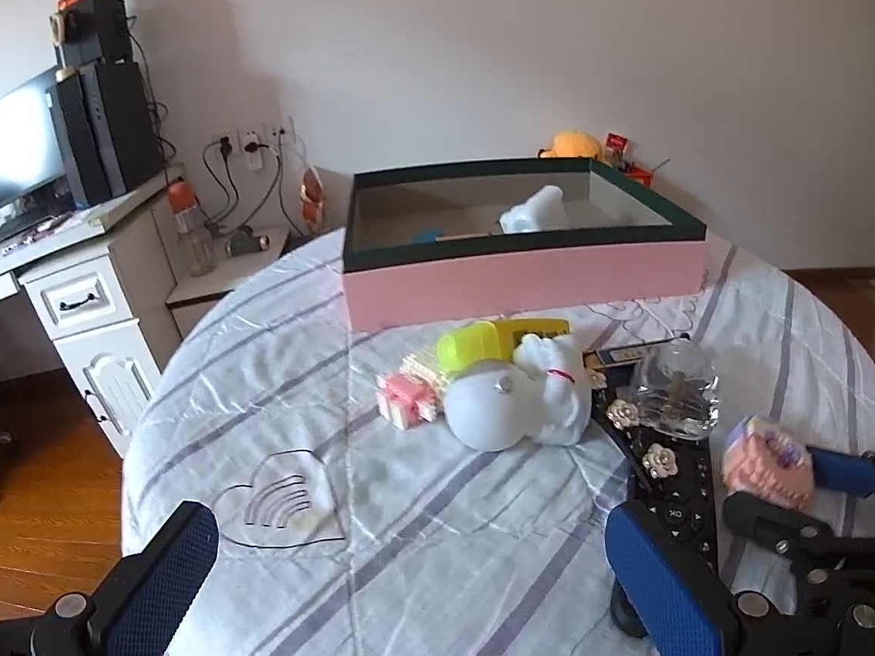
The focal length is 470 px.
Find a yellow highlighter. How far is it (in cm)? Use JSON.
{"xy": [484, 340], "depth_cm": 23.2}
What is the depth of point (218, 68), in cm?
108.7
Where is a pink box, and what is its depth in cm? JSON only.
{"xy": [428, 251], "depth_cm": 30.1}
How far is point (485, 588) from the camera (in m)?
0.163
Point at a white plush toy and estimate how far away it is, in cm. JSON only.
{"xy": [539, 395], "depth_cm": 20.5}
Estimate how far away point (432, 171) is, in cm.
48.2
